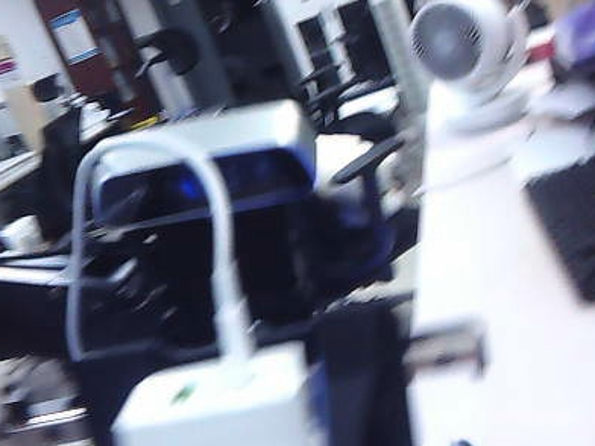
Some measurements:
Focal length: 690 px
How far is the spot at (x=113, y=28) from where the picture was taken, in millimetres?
4672 mm
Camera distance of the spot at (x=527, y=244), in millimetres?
1024 mm
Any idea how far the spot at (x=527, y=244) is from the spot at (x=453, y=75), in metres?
0.557 m
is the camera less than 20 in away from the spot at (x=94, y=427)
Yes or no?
Yes
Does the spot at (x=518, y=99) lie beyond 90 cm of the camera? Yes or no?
Yes
